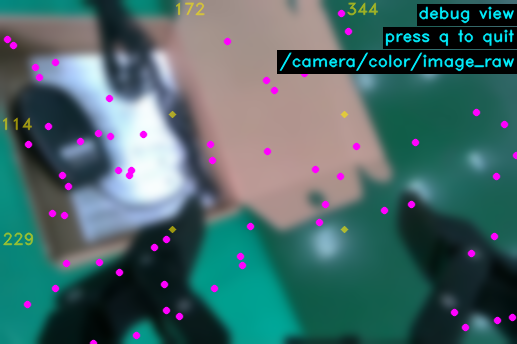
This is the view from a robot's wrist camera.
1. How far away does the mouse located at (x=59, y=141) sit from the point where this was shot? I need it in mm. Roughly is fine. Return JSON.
{"value_mm": 321}
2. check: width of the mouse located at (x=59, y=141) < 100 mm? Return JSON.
{"value": true}
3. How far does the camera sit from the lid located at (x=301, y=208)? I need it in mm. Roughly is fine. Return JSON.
{"value_mm": 403}
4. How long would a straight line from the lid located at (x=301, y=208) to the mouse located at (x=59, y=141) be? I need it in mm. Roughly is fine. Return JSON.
{"value_mm": 262}
